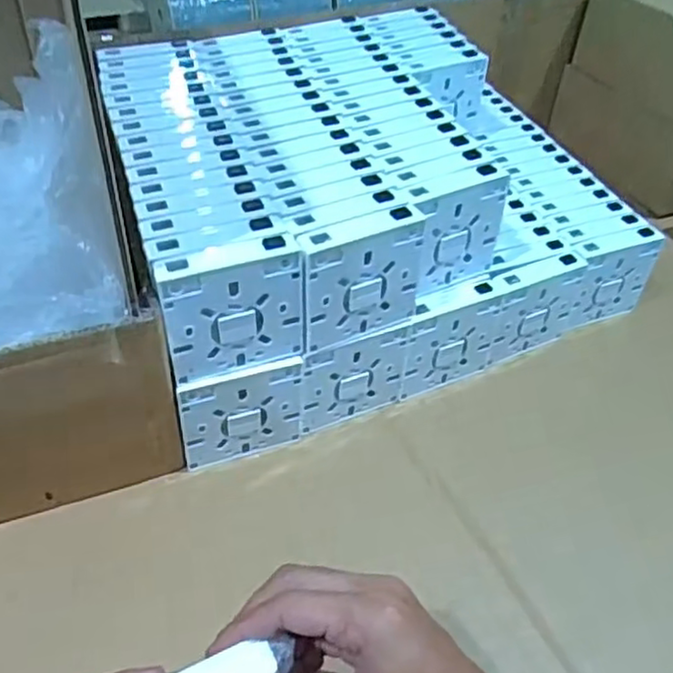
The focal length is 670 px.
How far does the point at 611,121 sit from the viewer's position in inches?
32.14

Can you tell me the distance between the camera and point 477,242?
1.662 feet

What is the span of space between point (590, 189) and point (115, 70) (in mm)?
434

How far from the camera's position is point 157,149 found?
1.552ft

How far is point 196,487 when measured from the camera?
1.561 feet

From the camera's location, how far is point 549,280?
54.6 cm

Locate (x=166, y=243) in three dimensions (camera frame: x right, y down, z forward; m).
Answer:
(-0.100, -0.055, 0.399)

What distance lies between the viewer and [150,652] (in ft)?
1.358

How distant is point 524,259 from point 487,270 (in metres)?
0.041

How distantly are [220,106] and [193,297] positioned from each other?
0.203 m

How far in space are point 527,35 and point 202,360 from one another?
0.586m

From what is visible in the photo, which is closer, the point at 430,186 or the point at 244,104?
the point at 430,186

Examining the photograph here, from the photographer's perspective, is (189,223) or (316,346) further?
(316,346)

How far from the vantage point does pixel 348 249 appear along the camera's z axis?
0.417m

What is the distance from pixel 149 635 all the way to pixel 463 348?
1.010ft

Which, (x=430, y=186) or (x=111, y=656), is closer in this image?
(x=111, y=656)

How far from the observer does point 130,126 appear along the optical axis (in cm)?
49.5

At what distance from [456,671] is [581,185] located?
0.476 m

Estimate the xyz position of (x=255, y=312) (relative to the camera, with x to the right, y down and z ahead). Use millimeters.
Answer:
(-50, -15, 418)

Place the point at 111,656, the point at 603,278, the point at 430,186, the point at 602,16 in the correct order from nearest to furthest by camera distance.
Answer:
the point at 111,656
the point at 430,186
the point at 603,278
the point at 602,16

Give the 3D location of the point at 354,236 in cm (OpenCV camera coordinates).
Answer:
(1.1, -6.1, 41.6)

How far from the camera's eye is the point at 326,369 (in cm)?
48.3

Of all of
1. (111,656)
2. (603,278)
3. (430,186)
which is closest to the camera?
(111,656)
